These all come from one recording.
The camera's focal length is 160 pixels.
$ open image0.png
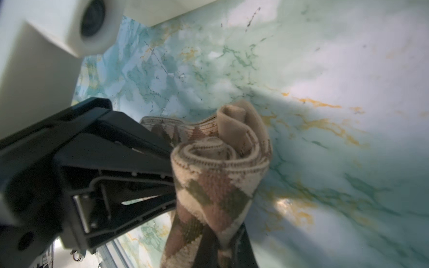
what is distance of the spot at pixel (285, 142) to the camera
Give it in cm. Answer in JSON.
{"result_cm": 9.3}

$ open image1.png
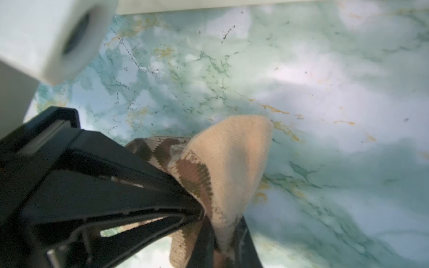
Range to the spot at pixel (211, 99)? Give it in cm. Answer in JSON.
{"result_cm": 12.9}

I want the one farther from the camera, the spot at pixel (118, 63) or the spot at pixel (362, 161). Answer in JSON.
{"result": "spot at pixel (118, 63)"}

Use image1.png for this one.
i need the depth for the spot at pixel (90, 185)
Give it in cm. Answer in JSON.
{"result_cm": 7.6}

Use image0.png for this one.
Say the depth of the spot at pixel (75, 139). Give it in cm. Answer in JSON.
{"result_cm": 8.7}

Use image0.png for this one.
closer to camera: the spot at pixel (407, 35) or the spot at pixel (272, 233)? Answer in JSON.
{"result": "spot at pixel (407, 35)"}

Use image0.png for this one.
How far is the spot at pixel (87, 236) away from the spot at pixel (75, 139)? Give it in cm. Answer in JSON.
{"result_cm": 5.5}

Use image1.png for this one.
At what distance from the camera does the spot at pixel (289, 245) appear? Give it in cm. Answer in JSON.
{"result_cm": 11.1}

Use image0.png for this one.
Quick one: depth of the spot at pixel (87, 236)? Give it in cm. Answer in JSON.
{"result_cm": 9.9}

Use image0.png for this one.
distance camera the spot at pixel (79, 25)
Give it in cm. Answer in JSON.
{"result_cm": 6.2}

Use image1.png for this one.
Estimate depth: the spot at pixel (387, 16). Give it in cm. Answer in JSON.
{"result_cm": 8.3}

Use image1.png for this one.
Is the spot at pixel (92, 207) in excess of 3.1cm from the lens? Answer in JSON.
{"result": true}

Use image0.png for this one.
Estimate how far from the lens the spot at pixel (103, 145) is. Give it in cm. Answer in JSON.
{"result_cm": 9.1}

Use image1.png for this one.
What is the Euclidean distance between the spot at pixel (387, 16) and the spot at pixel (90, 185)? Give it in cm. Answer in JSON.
{"result_cm": 17.2}

